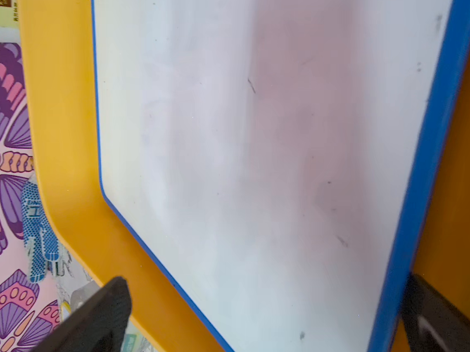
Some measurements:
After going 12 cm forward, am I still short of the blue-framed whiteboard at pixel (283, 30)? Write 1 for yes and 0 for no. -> 0
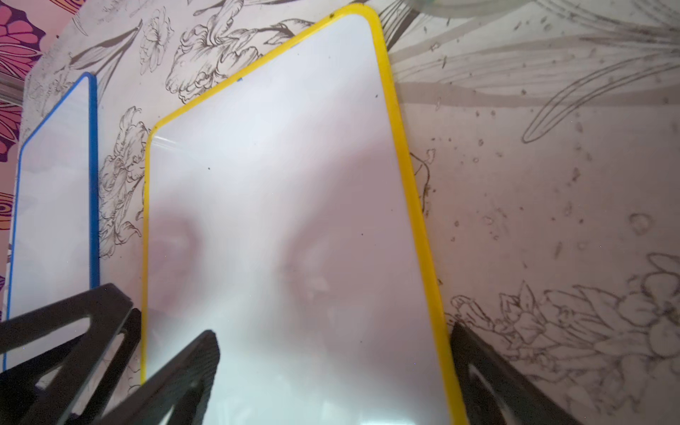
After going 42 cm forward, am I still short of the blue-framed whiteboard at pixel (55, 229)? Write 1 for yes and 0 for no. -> 0
